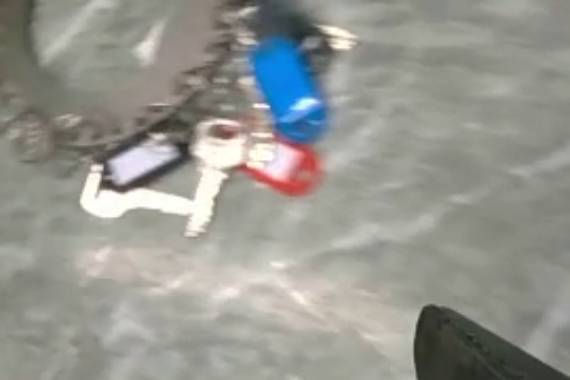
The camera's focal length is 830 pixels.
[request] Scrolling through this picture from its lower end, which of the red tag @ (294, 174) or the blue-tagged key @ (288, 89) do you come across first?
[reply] the red tag
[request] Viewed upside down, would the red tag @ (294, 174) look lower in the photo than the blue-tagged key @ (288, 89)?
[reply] no
